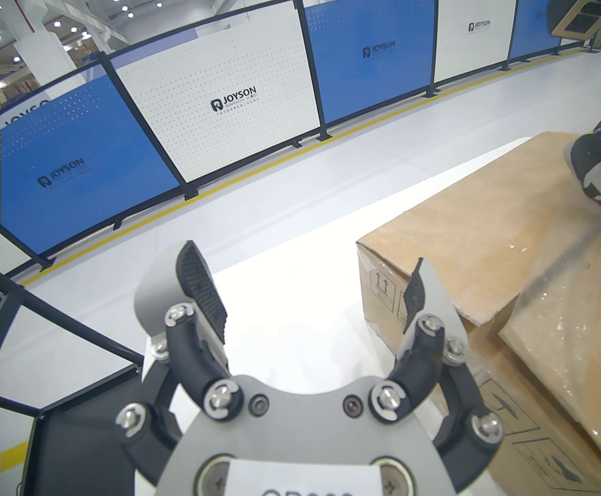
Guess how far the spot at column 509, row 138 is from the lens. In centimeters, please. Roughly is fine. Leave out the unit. 164
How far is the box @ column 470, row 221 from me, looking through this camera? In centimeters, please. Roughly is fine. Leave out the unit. 19
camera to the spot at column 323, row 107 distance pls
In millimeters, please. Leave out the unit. 2256
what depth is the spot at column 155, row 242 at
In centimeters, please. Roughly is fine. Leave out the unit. 175
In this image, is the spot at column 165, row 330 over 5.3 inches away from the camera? No
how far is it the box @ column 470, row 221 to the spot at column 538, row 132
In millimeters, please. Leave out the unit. 2388
